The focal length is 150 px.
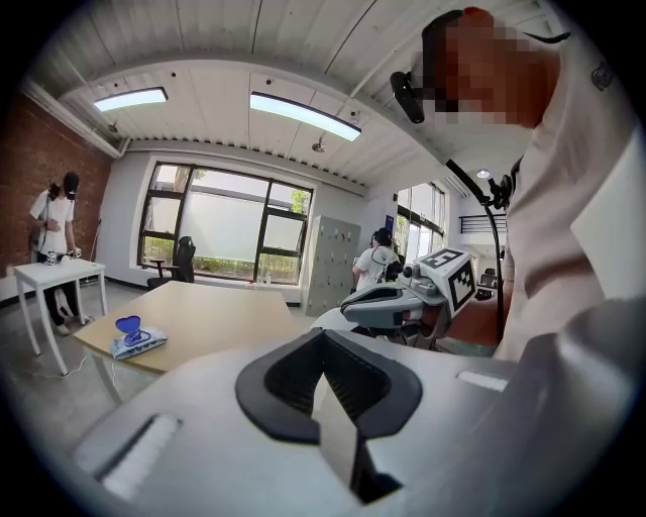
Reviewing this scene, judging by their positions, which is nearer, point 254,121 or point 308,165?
point 254,121

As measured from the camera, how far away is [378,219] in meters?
3.67

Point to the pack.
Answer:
[137,340]

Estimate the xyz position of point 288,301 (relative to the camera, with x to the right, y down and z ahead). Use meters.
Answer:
(-0.704, 0.982, 3.164)

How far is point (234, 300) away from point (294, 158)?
2.73 meters

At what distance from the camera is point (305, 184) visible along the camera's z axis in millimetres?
3096

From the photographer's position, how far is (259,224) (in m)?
2.98

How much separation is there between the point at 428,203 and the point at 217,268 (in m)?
6.62

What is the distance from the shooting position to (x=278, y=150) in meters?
2.43

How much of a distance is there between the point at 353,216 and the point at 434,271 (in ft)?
11.29

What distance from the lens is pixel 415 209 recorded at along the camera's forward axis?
4443mm

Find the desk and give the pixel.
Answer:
(61, 272)

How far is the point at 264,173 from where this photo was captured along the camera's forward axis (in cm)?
274.2

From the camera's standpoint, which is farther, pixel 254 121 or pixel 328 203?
pixel 328 203

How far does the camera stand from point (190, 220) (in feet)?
8.00

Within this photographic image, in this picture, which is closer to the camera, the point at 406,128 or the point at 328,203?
the point at 406,128

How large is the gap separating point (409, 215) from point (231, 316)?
5111 millimetres

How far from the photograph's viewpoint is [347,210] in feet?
11.04

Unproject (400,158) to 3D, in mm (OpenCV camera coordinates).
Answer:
(1282, -1586, 2069)
